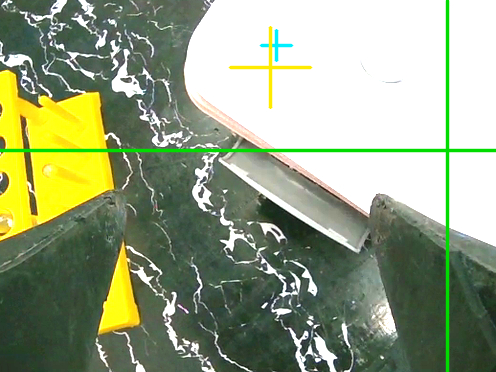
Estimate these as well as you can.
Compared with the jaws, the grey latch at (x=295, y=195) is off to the right.
